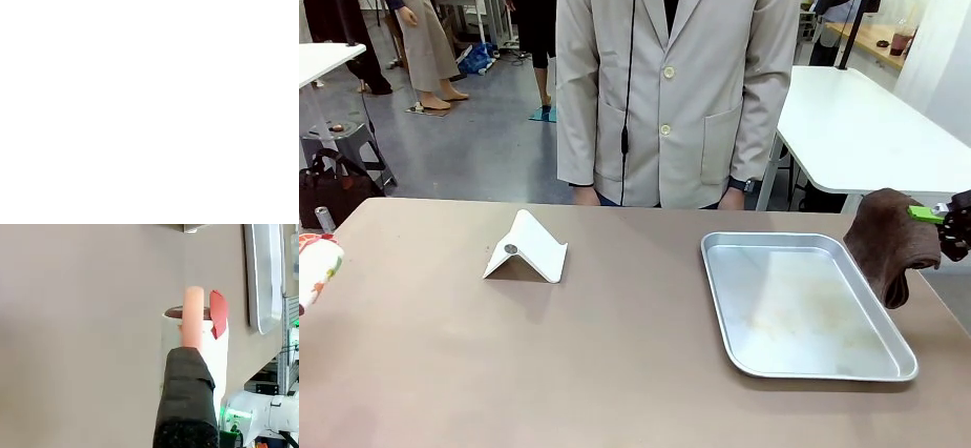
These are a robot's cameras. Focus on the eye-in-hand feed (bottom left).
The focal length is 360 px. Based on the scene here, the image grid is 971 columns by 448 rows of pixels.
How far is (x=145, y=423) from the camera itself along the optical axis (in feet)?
1.533

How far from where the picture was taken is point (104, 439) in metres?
0.395

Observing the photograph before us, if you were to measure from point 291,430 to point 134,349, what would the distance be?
80.3 centimetres

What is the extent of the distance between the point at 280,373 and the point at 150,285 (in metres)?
1.900

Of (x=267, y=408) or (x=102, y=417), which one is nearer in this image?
(x=102, y=417)

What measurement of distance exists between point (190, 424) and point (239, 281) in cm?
73.3

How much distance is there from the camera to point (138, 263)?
44.8cm

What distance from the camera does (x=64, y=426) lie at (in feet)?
1.124

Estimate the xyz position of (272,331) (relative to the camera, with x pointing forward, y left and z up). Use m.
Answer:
(1.060, -0.376, 0.020)

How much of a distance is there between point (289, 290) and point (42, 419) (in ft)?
7.001

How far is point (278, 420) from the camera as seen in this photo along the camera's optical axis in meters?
1.036

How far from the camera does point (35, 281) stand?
31.2cm

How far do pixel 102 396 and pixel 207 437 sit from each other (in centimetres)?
31.2

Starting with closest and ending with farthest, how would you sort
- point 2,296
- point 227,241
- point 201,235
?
point 2,296 → point 201,235 → point 227,241

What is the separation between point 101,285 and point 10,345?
5.37 inches

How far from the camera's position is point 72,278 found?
1.155 feet

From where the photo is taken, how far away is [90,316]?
375 millimetres

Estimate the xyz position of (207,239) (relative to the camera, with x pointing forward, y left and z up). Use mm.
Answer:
(628, -102, 177)

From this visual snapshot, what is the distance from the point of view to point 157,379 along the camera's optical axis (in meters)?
0.495

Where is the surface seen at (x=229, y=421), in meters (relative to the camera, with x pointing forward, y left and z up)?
(1.086, -0.254, -0.265)

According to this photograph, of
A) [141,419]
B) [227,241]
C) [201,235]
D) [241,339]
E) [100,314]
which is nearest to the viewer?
[100,314]

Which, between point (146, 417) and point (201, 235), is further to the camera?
point (201, 235)

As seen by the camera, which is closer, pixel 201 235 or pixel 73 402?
pixel 73 402
